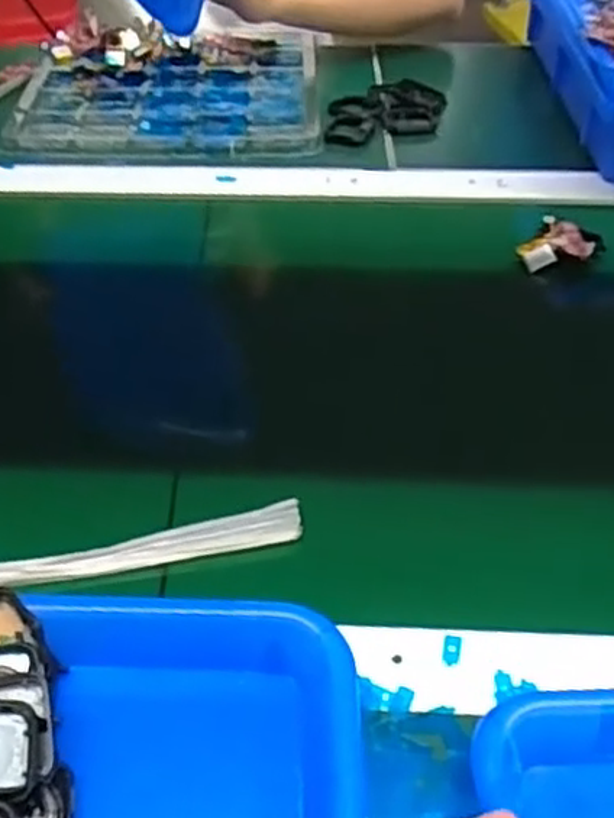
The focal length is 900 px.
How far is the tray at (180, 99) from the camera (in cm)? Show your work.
Endpoints: (15, 105), (316, 97)
Actual size ≈ 27.4 cm
Size in the image = √((316 − 15)² + (105 − 97)²) = 301 px
Distance from the camera = focal length × actual size ÷ size in the image = 900 × 27.4 ÷ 301 = 81.9 cm
